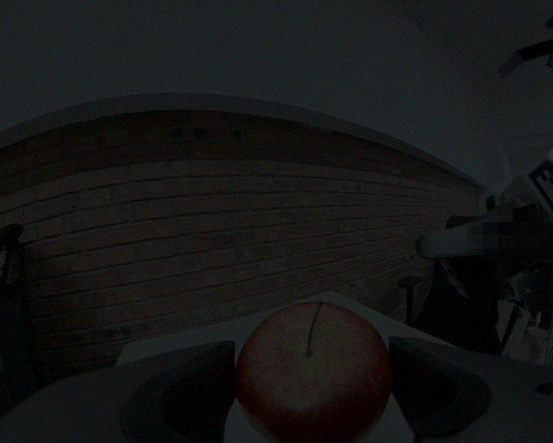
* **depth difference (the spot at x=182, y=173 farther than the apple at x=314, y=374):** 53.0 centimetres
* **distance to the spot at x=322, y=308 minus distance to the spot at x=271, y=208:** -60.3 centimetres
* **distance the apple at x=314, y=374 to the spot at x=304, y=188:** 70.8 centimetres
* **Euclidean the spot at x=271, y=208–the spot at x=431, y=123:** 117.5 centimetres
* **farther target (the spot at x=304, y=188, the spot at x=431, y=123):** the spot at x=431, y=123
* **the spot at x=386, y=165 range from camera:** 91.7 centimetres
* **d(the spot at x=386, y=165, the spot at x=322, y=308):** 107.5 centimetres
